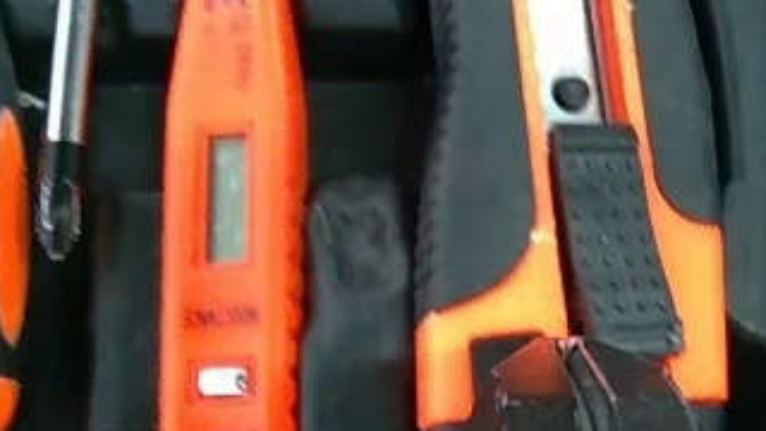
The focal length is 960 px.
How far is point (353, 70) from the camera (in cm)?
13.8
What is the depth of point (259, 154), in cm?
12.0
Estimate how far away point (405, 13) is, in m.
0.13
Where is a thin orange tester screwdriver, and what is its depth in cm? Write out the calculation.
Location: (228, 226)
Opposite edges: (167, 156), (306, 157)
Apparent span = √((306 − 167)² + (157 − 156)²) = 139 px
Real span ≈ 1.7 cm
Distance from the camera = focal length × real span ÷ apparent span = 960 × 1.7 ÷ 139 = 11.7 cm
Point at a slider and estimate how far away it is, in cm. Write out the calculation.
Location: (597, 226)
Opposite edges: (567, 252), (653, 232)
Apparent span = √((653 − 567)² + (252 − 232)²) = 88 px
Real span ≈ 1.1 cm
Distance from the camera = focal length × real span ÷ apparent span = 960 × 1.1 ÷ 88 = 12.0 cm
